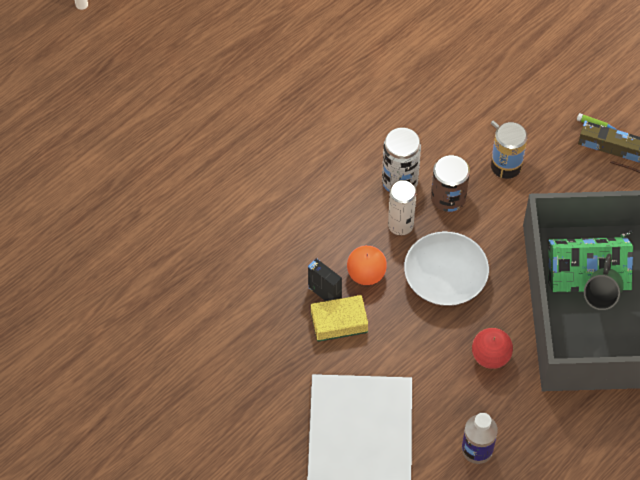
**Question:** How far does the jar at x=401, y=157 lie from the point of view of this shot?
**Answer:** 3.21 metres.

**Question:** Range to the can at x=450, y=183?
**Answer:** 3.22 metres.

**Question:** distance from camera to the sponge at x=339, y=318?
**Answer:** 3.15 metres.

**Question:** Camera-to-box at x=585, y=260 range?
**Answer:** 3.15 metres.

**Question:** Estimate the camera's range to the point at x=315, y=405.
**Answer:** 3.07 metres.

